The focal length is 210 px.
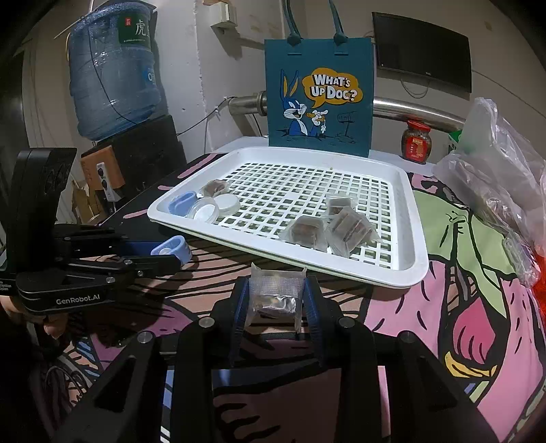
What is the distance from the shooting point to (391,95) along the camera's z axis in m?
1.109

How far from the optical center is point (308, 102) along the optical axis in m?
0.429

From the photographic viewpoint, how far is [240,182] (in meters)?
0.325

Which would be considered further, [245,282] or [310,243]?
[310,243]

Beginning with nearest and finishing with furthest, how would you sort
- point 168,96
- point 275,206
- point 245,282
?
point 245,282, point 275,206, point 168,96

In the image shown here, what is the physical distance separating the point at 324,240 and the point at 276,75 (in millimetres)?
438

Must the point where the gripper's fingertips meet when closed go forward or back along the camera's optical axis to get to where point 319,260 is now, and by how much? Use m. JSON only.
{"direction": "forward", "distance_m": 0.023}

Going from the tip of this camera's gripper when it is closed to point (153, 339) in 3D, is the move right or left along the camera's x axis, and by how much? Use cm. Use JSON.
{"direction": "left", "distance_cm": 4.8}

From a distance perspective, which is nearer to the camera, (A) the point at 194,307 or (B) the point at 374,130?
(A) the point at 194,307

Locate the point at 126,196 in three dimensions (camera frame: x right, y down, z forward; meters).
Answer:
(-0.363, -0.080, 0.416)

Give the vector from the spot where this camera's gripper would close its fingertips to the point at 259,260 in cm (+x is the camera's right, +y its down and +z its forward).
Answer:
(-1.6, -0.5, 7.8)

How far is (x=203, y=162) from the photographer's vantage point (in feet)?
1.501

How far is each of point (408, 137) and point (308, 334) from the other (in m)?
0.499

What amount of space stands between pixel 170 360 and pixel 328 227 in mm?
159

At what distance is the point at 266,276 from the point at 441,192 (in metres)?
0.373

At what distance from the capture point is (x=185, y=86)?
18.10 inches

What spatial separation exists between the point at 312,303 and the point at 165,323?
0.136m

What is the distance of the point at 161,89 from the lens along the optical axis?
0.478m

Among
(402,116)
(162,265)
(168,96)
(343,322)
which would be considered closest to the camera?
(343,322)

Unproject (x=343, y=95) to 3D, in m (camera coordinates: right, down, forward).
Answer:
(0.155, -0.300, 0.385)

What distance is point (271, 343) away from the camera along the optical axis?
0.454 feet

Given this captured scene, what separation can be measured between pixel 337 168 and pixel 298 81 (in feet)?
0.850

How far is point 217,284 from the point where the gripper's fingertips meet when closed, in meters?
0.081

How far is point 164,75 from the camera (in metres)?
0.448

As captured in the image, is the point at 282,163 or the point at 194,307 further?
the point at 282,163

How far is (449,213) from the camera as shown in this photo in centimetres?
24.3

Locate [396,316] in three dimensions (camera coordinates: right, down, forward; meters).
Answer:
(0.101, 0.073, 0.142)
